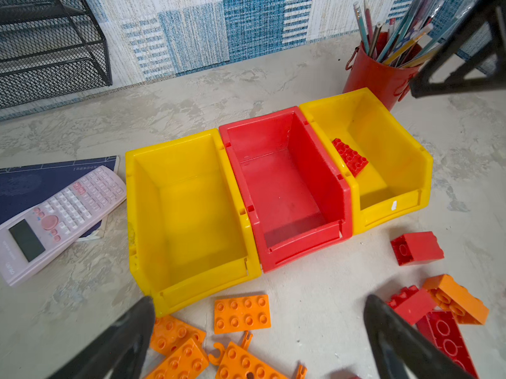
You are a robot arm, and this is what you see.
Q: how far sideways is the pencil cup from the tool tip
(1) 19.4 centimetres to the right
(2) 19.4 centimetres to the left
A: (1)
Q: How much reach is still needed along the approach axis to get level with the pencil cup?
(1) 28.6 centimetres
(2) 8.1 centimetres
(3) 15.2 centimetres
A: (1)
